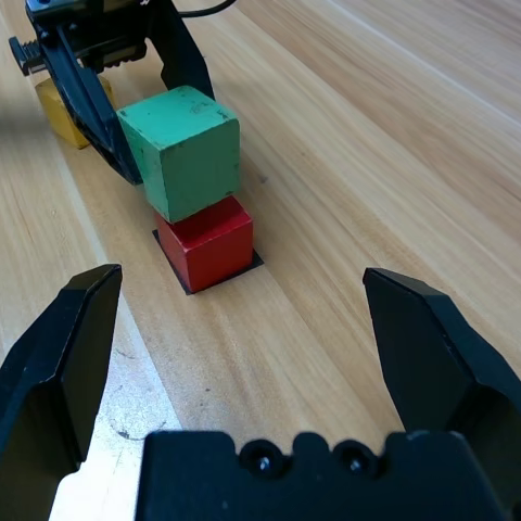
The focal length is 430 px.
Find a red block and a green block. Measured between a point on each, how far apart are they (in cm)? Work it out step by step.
Red block: at (211, 241), depth ≈ 21.3 cm
Green block: at (186, 135), depth ≈ 17.4 cm
Difference across the image ≈ 4.3 cm
Depth difference = 21.3 - 17.4 = 3.9 cm
Total distance = √(difference across the image² + depth difference²) = √(4.3² + 3.9²) = 5.8 cm
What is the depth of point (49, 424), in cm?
8.1
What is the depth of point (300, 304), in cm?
22.9
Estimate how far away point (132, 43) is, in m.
0.244
